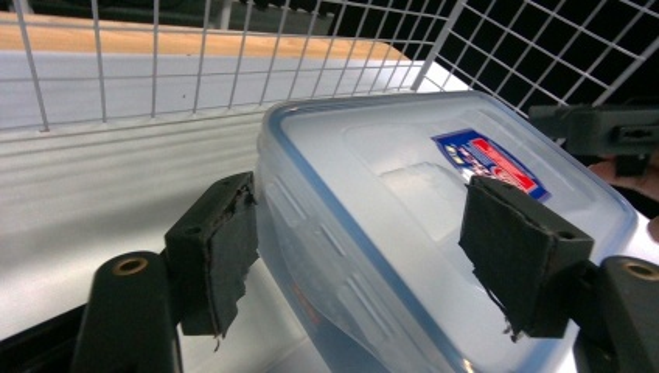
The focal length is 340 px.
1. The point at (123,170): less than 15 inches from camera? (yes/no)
yes
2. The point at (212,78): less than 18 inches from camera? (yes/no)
yes
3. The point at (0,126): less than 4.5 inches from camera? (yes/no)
no
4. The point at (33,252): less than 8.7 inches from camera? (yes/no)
yes
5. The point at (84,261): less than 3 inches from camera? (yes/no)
no
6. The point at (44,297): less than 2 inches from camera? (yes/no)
no
